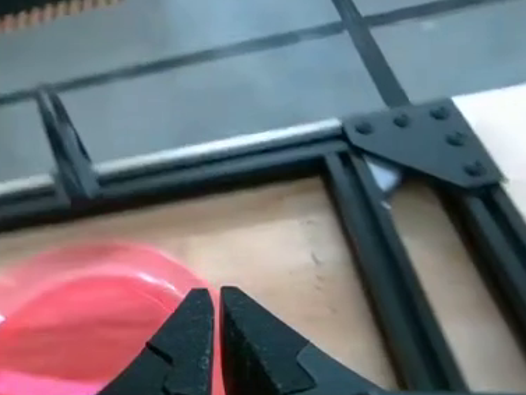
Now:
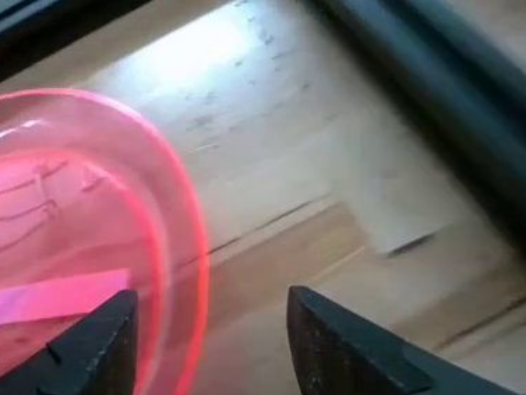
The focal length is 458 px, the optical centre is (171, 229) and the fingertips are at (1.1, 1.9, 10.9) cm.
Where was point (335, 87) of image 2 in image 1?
[353, 318]
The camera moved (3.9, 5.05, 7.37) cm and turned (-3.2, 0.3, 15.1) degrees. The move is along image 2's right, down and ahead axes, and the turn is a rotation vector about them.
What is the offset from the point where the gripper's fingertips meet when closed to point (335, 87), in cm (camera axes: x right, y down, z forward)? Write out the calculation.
In image 1: (353, 318)
Lens distortion: small
Corrected for the turn = (353, 318) rotated by (3.2, -0.3, -15.1) degrees = (363, 242)
Shift in y = 242 - 87 = 155 px
Pixels from centre = 242 - 229 = 13 px
Depth = (focal length × move down - pixels from centre × move ahead) / shift = (458 × 5.05 - 13 × 7.37) / 155 = (2312.9 - 95.81) / 155 = 2217.09 / 155 = 14.3 cm
Right of the camera = (x - centre x) × depth / focal length = (335 - 171) × 14.3 / 458 = 5.1 cm
Down from the camera = (y - centre y) × depth / focal length = (87 - 229) × 14.3 / 458 = -4.4 cm
From the fingertips = (right, down, depth) - fingertips = (5.1, -4.4, 14.3) - (1.1, 1.9, 10.9) = (4.0, -6.3, 3.4) cm
Would closing now pinch that exact spot? no
